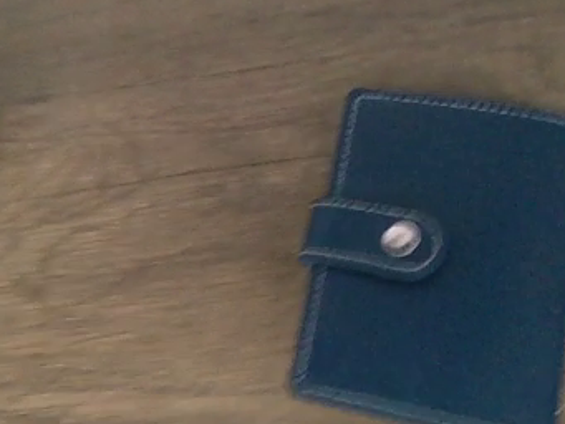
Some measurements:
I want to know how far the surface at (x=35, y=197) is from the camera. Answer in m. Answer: Somewhere near 0.24 meters.
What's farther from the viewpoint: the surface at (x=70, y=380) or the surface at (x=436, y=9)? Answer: The surface at (x=436, y=9) lies farther out.
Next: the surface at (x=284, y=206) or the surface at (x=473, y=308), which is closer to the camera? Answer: The surface at (x=473, y=308) is closer.
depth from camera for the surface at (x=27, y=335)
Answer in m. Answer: 0.22 meters.
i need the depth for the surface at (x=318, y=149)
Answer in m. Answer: Approximately 0.24 meters.
